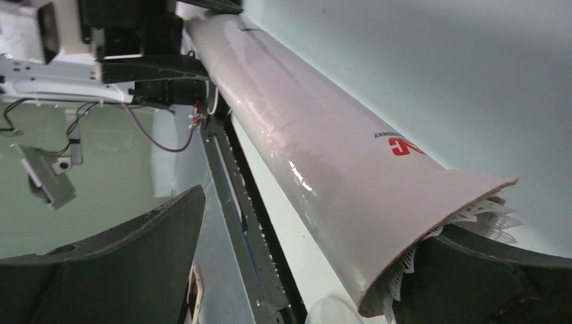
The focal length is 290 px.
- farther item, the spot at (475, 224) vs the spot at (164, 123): The spot at (164, 123)
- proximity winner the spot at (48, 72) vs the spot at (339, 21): The spot at (339, 21)
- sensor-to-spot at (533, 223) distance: 0.144 meters
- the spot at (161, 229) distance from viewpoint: 0.099 meters
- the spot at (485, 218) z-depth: 0.097 meters
